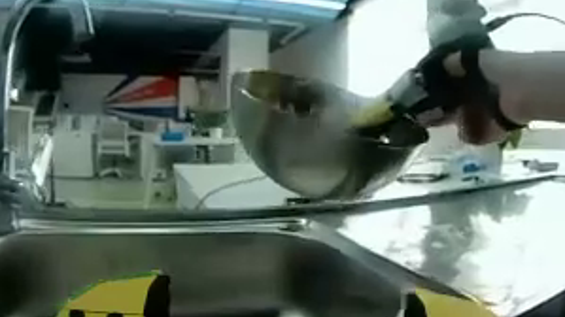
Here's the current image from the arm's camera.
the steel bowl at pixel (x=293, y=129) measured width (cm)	18.5
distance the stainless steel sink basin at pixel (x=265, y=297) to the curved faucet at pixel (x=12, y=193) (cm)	36.1
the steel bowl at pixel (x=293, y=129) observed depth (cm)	36.2
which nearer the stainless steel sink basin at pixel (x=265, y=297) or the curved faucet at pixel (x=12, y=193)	curved faucet
